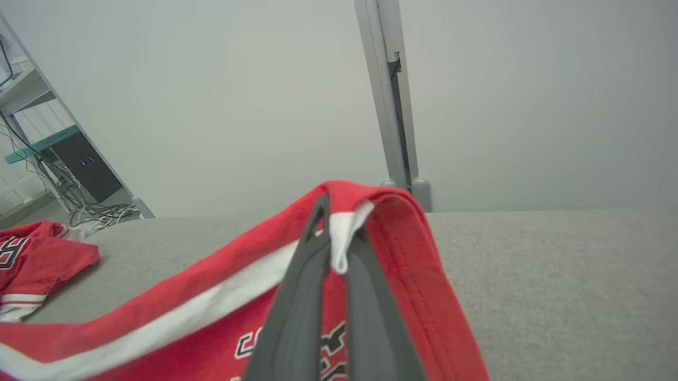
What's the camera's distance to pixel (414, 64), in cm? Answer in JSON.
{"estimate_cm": 43}
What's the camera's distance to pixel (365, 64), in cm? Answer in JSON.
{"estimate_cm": 45}
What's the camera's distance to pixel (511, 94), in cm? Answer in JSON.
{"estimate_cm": 41}
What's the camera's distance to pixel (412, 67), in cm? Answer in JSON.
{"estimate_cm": 44}
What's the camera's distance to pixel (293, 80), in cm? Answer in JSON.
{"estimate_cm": 51}
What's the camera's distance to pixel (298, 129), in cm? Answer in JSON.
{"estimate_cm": 57}
